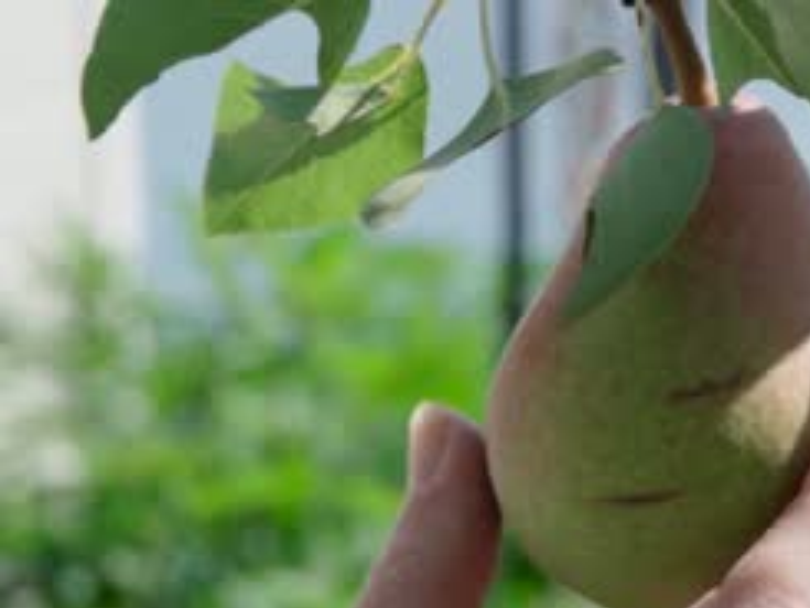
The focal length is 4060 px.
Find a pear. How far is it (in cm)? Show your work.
Location: (686, 388)
Opposite edges: (567, 579), (805, 170)
Size in the image = √((805 − 567)² + (579 − 170)²) = 473 px
True size ≈ 8.2 cm
Distance = focal length × true size / size in the image = 4060 × 8.2 / 473 = 70.4 cm
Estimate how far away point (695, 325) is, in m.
0.691
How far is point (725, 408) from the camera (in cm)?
69.2
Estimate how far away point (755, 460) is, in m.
0.703
